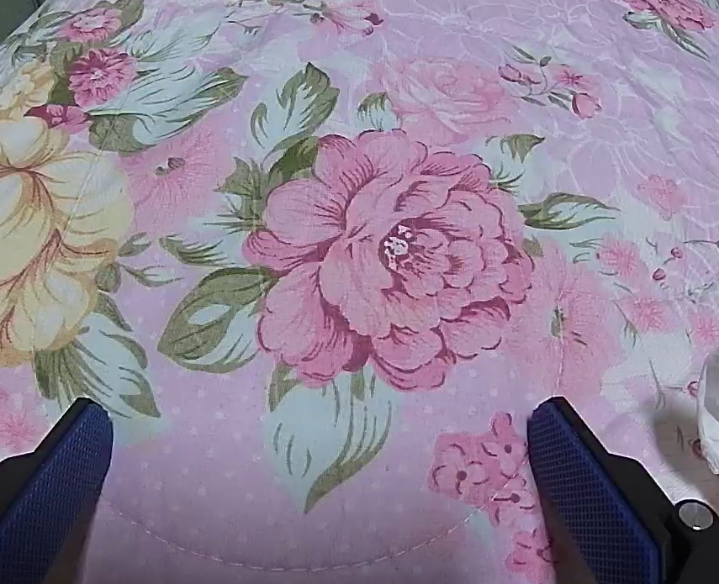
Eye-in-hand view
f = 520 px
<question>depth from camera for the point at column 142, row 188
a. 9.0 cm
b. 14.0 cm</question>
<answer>b. 14.0 cm</answer>
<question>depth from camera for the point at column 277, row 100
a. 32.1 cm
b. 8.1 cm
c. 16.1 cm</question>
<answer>c. 16.1 cm</answer>
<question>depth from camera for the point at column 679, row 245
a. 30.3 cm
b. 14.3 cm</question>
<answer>b. 14.3 cm</answer>
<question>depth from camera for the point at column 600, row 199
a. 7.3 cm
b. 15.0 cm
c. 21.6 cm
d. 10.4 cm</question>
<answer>b. 15.0 cm</answer>
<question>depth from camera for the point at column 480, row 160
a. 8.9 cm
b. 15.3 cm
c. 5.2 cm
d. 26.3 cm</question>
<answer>b. 15.3 cm</answer>
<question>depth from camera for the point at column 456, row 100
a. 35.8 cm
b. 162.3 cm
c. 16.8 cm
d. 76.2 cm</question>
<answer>c. 16.8 cm</answer>
